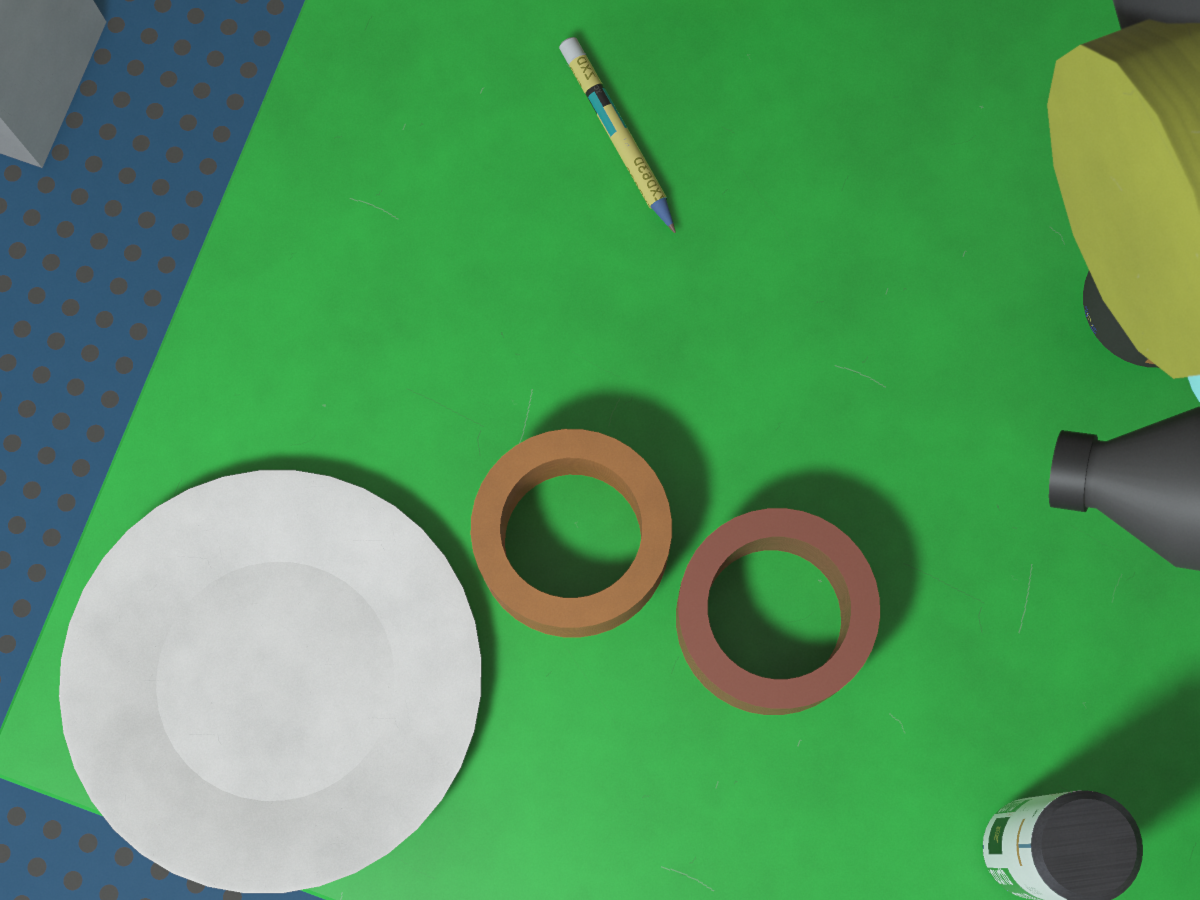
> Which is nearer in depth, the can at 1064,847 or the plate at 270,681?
can
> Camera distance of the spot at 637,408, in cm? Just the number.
111.1
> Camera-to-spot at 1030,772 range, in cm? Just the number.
106.8
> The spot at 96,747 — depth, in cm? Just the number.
105.8
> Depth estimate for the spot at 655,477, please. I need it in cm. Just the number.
105.4
